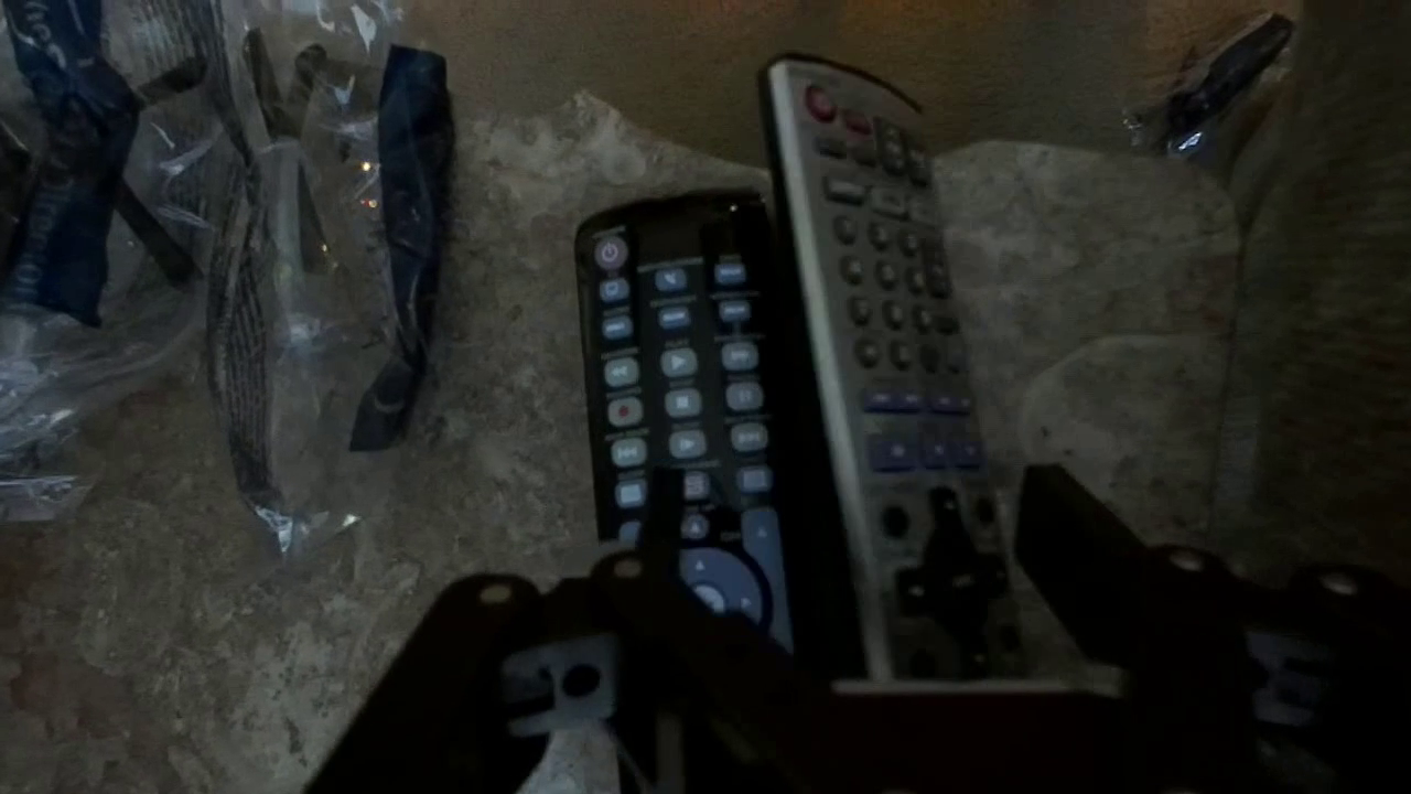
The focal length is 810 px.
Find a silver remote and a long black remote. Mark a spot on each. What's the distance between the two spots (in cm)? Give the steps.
Silver remote: pixel (908, 542), depth: about 15.0 cm
Long black remote: pixel (674, 251), depth: about 19.3 cm
Difference in the image plane: about 7.7 cm
Depth difference = 19.3 - 15.0 = 4.3 cm
Total distance = sqrt(difference in the image plane^2 + depth difference^2) = sqrt(7.7^2 + 4.3^2) = 8.8 cm
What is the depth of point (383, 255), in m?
0.215
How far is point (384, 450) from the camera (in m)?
0.210
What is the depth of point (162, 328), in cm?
24.3
